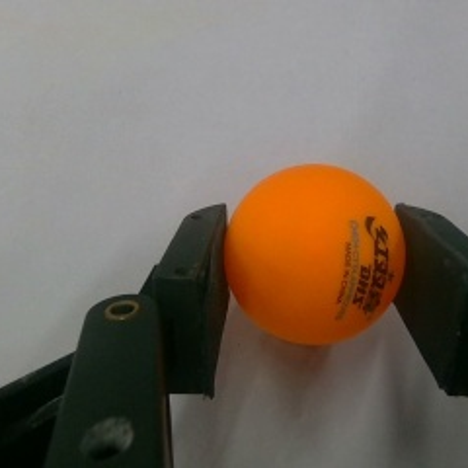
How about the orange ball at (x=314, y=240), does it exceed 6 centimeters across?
No

